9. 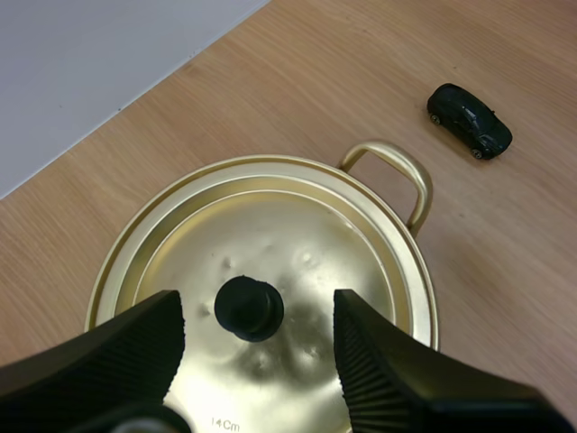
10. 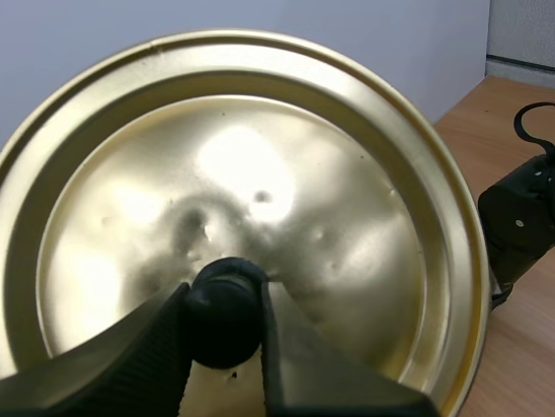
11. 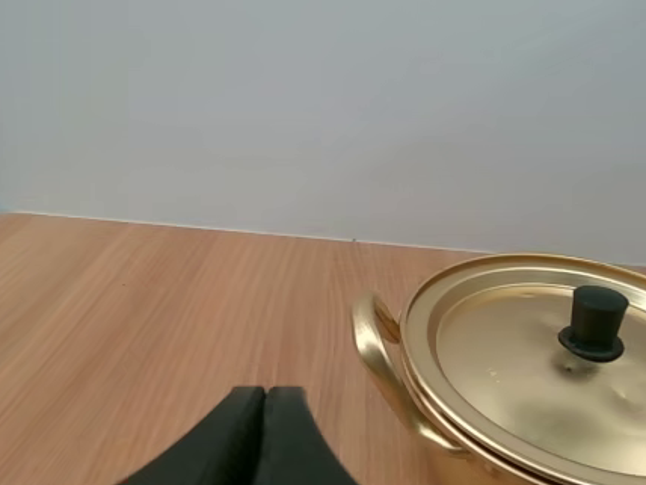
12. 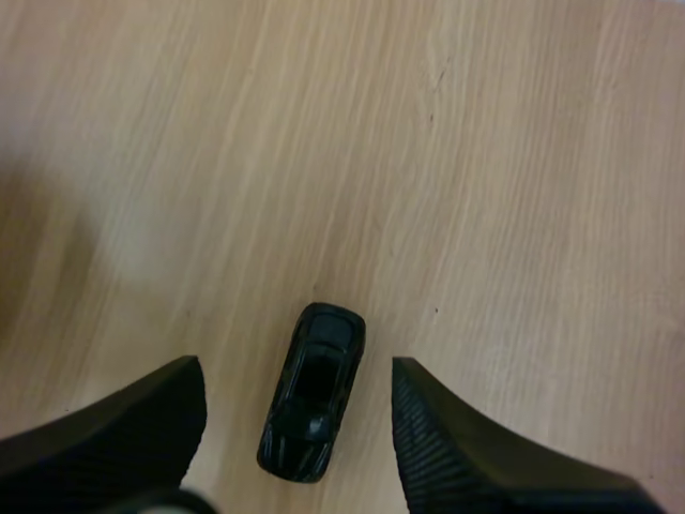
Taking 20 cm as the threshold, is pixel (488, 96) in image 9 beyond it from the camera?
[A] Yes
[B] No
[A] Yes
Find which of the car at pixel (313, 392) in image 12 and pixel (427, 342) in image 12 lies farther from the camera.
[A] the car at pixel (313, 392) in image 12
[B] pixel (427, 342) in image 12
[B] pixel (427, 342) in image 12
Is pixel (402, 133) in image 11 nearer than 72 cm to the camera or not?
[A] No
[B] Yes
[B] Yes
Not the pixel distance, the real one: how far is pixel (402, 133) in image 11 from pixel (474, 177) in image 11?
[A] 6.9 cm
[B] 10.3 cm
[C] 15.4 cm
[A] 6.9 cm
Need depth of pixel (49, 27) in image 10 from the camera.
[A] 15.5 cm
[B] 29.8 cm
[B] 29.8 cm
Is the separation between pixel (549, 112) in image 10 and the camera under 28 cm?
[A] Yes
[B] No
[B] No
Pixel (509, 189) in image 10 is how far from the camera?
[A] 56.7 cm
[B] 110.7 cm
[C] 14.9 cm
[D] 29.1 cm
[D] 29.1 cm
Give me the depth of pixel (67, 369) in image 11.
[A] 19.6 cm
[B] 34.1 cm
[B] 34.1 cm
